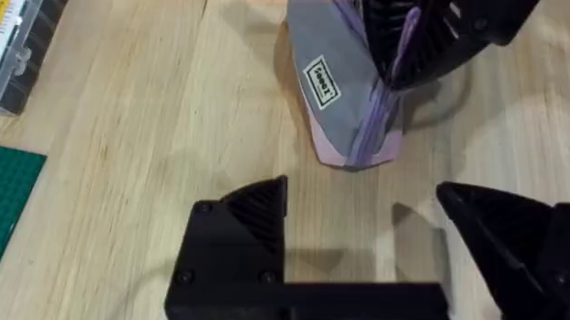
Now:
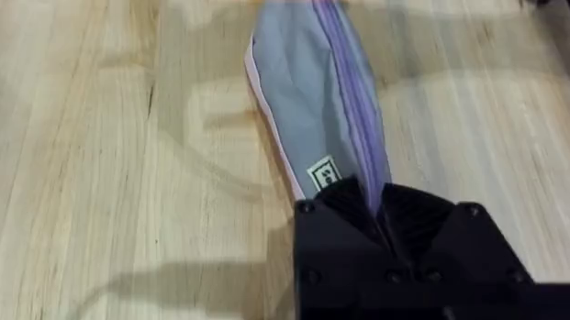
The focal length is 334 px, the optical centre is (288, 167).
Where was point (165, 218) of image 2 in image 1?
[204, 97]
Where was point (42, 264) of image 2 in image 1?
[110, 115]
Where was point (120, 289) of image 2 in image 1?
[164, 142]
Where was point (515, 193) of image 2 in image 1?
[519, 122]
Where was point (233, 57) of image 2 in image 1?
out of view
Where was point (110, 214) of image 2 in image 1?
[163, 87]
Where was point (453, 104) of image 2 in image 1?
hidden
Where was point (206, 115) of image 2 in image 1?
[248, 22]
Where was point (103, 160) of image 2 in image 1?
[162, 47]
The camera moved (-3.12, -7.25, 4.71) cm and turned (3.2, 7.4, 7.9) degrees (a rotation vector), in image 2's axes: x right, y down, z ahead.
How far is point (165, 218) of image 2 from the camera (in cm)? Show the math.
In image 1: (204, 97)
Lens distortion: small
Corrected for the turn = (204, 97) rotated by (-3.2, -7.4, -7.9) degrees = (149, 129)
Shift in y = 129 - 218 = -89 px
Pixels from centre = 129 - 167 = -38 px
Depth = (focal length * move down - pixels from centre * move ahead) / shift = (334 * (-7.25) - (-38) * 4.71) / (-89) = (-2421.5 - (-178.98)) / (-89) = -2242.52 / (-89) = 25.2 cm
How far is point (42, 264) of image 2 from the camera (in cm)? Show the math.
In image 1: (110, 115)
Lens distortion: small
Corrected for the turn = (110, 115) rotated by (-3.2, -7.4, -7.9) degrees = (47, 160)
Shift in y = 160 - 264 = -104 px
Pixels from centre = 160 - 167 = -7 px
Depth = (focal length * move down - pixels from centre * move ahead) / shift = (334 * (-7.25) - (-7) * 4.71) / (-104) = (-2421.5 - (-32.97)) / (-104) = -2388.53 / (-104) = 23.0 cm
